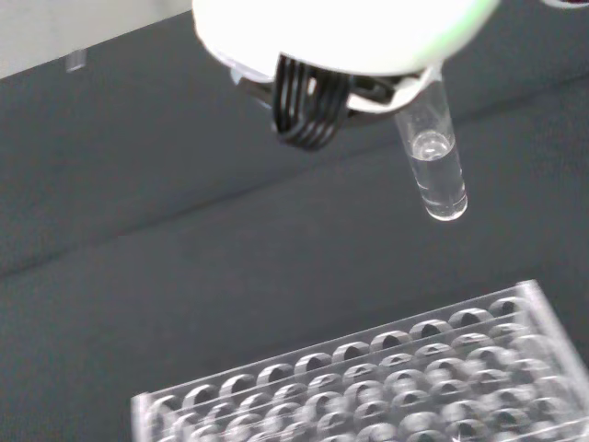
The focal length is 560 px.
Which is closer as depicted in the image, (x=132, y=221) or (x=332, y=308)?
(x=332, y=308)

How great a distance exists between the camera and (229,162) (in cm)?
55.0

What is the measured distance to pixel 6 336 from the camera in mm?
492

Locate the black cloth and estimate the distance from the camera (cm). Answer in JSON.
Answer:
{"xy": [138, 230], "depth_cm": 52.7}

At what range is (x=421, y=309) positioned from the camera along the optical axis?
41.6cm

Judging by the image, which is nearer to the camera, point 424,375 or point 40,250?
point 424,375

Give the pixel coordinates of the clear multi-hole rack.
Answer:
(368, 387)

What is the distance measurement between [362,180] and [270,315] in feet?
0.484

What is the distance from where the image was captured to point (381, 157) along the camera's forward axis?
1.666ft

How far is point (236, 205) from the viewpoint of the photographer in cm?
51.6

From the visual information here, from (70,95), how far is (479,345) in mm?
553

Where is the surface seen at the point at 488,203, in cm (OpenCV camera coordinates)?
(15.3, -1.4, 45.3)

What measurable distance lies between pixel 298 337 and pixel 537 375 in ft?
0.544

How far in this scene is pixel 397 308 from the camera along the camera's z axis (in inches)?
16.53

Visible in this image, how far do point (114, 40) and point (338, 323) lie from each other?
0.512m

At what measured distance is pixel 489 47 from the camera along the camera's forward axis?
0.557 meters

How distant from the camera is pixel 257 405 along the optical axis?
0.369 meters

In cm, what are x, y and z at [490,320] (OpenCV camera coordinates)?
(12.2, 6.2, 35.6)

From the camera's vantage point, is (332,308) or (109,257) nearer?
(332,308)
